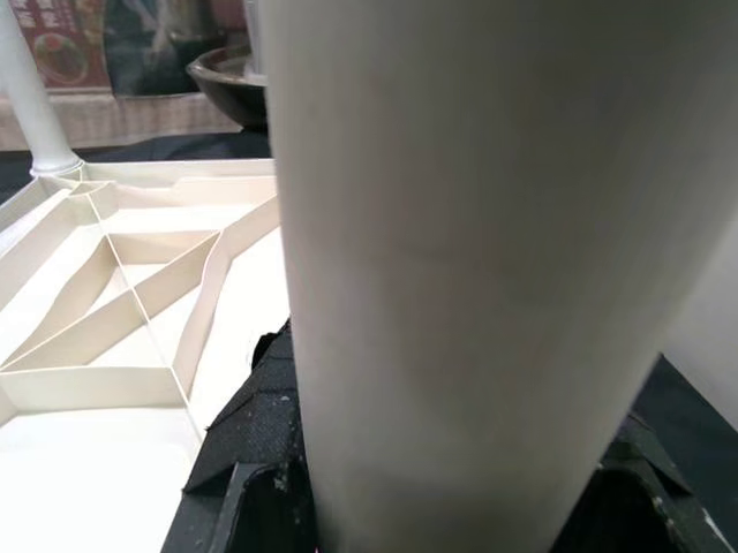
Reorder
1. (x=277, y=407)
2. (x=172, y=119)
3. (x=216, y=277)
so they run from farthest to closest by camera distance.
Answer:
(x=172, y=119), (x=216, y=277), (x=277, y=407)

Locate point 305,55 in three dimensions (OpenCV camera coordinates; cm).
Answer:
(-0.6, -2.0, 4.3)

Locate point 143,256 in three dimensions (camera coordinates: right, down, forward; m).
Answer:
(-0.151, -0.009, 0.307)

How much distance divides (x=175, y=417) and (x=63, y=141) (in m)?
0.327

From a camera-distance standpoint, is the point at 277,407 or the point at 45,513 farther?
the point at 45,513

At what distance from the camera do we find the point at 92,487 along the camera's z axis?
188 millimetres

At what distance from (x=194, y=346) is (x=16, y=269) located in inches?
5.61

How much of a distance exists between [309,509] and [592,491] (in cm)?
3.8

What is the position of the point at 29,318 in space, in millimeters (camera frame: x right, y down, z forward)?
(-189, 27, 255)

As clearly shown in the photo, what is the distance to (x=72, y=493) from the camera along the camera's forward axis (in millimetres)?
185

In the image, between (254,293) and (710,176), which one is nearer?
(710,176)

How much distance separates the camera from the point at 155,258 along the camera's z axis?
307 millimetres

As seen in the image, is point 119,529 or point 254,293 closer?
point 119,529

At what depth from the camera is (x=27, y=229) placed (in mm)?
309

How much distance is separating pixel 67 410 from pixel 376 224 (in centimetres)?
23.4

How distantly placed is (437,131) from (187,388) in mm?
217

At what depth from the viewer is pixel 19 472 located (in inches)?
7.51

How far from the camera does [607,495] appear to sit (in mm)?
62

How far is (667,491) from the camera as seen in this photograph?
0.060 m

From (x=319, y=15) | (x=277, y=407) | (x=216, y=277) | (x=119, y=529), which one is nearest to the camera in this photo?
(x=319, y=15)

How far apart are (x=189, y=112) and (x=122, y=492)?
424 mm

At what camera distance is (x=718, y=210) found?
46 millimetres

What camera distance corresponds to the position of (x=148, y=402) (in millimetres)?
218
